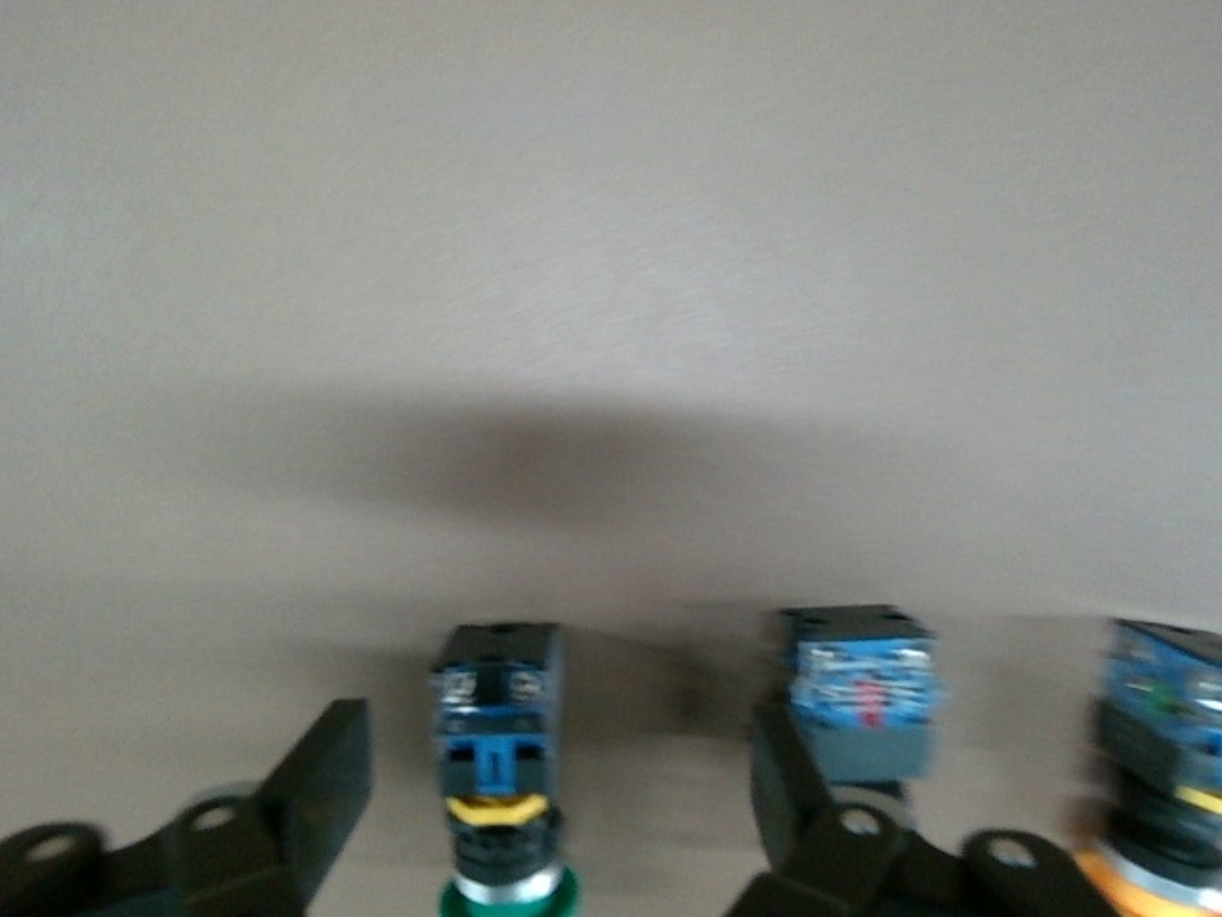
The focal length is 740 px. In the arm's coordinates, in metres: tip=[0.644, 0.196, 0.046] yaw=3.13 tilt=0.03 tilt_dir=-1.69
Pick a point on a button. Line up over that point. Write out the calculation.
Button: pixel (497, 765)
Going straight down, the gripper lands at: (576, 651)
Gap right in the picture ≈ -0.019 m
Gap up in the picture ≈ -0.017 m
Picture right, in the arm's axes = (cos(yaw), sin(yaw)) = (cos(3.13), sin(3.13)) = (-1.000, 0.012)
Picture up, in the arm's axes = (-sin(yaw), cos(yaw)) = (-0.012, -1.000)
Move = gap right * picture right + gap up * picture up = -0.019 * (-1.000, 0.012) + (-0.017) * (-0.012, -1.000) = (0.019, 0.017) m
New position = tip + move = (0.644, 0.196) + (0.019, 0.017) = (0.663, 0.213) m
Length of the move = sqrt(0.019^2 + 0.017^2) = 0.025 m
Lined up before moving (within 0.02 m)? 0.025 >= 0.02, so no
